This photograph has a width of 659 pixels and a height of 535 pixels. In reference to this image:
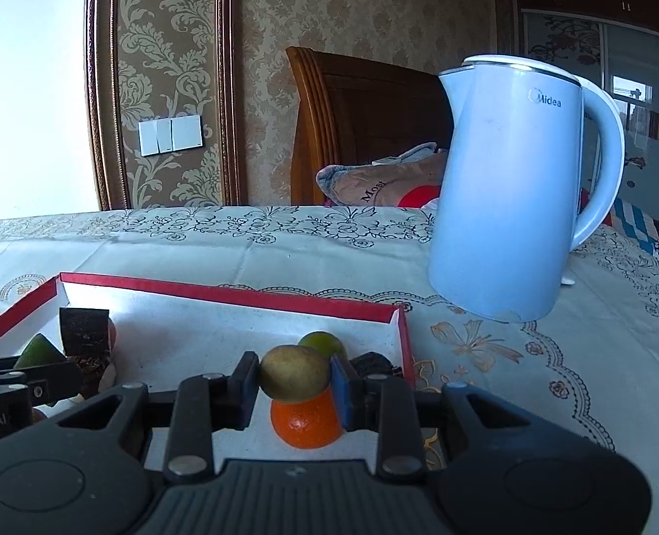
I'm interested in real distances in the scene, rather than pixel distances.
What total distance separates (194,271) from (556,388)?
1.172 feet

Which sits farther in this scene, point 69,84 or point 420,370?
point 69,84

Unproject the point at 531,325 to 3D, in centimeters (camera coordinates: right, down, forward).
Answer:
(19.0, 5.3, 30.4)

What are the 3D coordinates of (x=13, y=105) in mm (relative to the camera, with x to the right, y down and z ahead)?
(-738, -396, 556)

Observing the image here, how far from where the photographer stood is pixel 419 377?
0.244 m

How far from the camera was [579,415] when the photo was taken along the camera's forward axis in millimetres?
200

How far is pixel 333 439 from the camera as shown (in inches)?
7.13

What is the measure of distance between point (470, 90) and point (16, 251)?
0.618 metres

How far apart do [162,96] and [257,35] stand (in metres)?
0.392

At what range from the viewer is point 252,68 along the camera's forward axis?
99.5 centimetres

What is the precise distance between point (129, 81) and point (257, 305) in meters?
0.781

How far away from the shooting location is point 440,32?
1619mm

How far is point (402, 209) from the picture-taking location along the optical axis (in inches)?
22.72

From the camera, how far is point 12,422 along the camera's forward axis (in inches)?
3.11

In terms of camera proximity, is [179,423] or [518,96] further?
[518,96]

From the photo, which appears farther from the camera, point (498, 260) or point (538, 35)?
point (538, 35)

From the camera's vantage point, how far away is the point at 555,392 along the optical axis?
222mm

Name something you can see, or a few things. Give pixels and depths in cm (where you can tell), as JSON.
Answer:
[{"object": "yellow-brown round fruit", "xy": [294, 370], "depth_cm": 12.9}, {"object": "orange", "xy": [306, 424], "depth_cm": 17.5}, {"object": "red-rimmed tray", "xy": [227, 294], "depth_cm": 27.4}, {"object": "pale blue kettle", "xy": [512, 191], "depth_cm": 27.9}, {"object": "small green lime", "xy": [323, 343]}]
